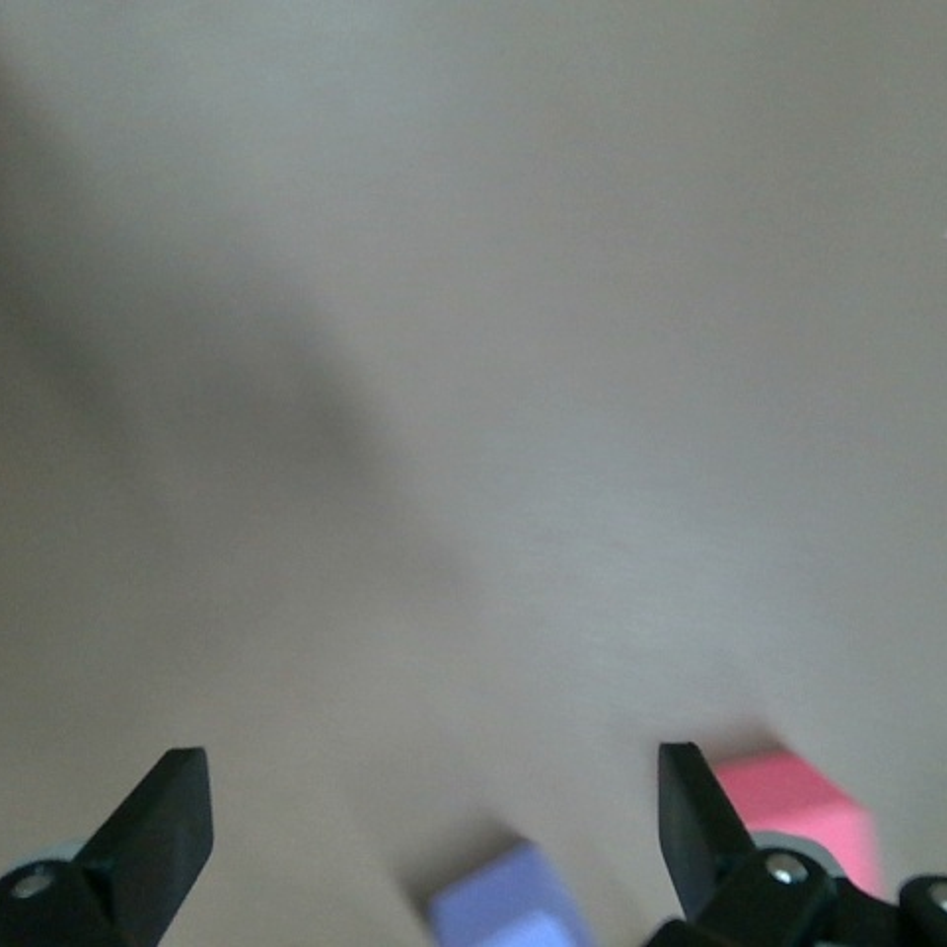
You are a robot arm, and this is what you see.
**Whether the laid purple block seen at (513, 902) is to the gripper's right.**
Yes

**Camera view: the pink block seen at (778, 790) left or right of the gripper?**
right

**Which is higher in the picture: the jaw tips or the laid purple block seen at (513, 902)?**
The jaw tips

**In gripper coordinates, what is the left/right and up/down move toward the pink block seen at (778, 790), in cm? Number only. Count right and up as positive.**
15, -11

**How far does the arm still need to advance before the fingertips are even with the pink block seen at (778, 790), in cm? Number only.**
18

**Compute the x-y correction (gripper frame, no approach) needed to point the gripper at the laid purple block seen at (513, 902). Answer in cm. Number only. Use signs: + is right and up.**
2, -15

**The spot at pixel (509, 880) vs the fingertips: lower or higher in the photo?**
Lower

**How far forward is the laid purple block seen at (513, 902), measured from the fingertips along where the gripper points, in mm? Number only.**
162

